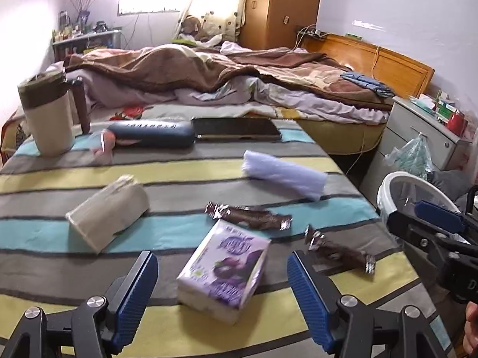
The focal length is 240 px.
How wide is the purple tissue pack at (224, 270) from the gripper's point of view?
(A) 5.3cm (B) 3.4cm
A
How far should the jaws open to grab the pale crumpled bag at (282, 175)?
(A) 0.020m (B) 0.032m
B
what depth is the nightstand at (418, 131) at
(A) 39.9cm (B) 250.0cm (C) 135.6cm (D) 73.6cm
D
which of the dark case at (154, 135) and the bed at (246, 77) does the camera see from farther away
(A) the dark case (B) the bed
B
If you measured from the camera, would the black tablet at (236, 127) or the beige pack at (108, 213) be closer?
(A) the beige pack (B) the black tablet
A
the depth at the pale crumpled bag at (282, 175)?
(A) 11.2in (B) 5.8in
A
